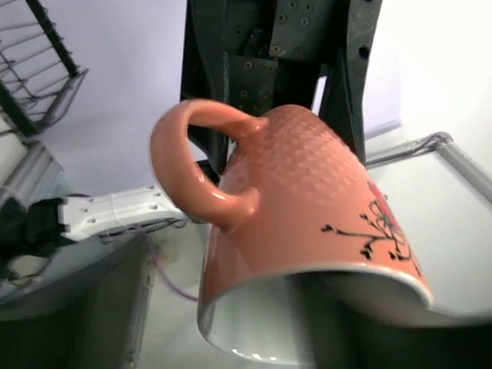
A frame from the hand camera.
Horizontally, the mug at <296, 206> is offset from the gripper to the right.
